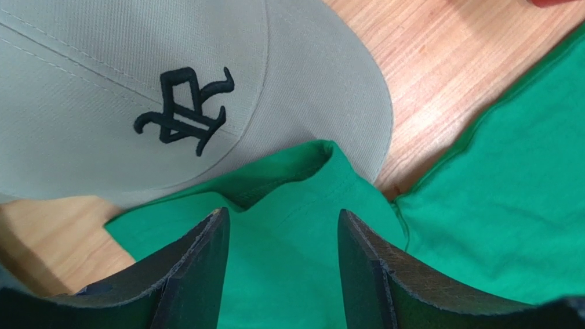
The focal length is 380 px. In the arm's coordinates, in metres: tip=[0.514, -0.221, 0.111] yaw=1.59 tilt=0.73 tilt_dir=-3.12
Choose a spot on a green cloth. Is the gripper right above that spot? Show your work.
Green cloth: at (526, 212)
Spot straight below the gripper: (284, 194)
Error right in the image ≈ 0.159 m
Error up in the image ≈ -0.021 m
Image right, in the arm's axes = (cos(yaw), sin(yaw)) = (cos(1.59), sin(1.59)) = (-0.019, 1.000)
Image up, in the arm's axes = (-sin(yaw), cos(yaw)) = (-1.000, -0.019)
Move = error right * image right + error up * image up = 0.159 * (-0.019, 1.000) + (-0.021) * (-1.000, -0.019) = (0.018, 0.159) m
New position = tip + move = (0.514, -0.221) + (0.018, 0.159) = (0.532, -0.062) m
Distance to move = sqrt(0.018^2 + 0.159^2) = 0.160 m
Lined up (within 0.02 m)? 0.160 >= 0.02, so no
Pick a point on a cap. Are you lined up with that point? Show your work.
Cap: at (116, 75)
Spot straight below the gripper: (284, 194)
Error right in the image ≈ -0.061 m
Error up in the image ≈ 0.055 m
Image right, in the arm's axes = (cos(yaw), sin(yaw)) = (cos(1.59), sin(1.59)) = (-0.019, 1.000)
Image up, in the arm's axes = (-sin(yaw), cos(yaw)) = (-1.000, -0.019)
Move = error right * image right + error up * image up = -0.061 * (-0.019, 1.000) + 0.055 * (-1.000, -0.019) = (-0.054, -0.062) m
New position = tip + move = (0.514, -0.221) + (-0.054, -0.062) = (0.460, -0.283) m
Distance to move = sqrt((-0.054)^2 + (-0.062)^2) = 0.082 m
Lined up (within 0.02 m)? 0.082 >= 0.02, so no
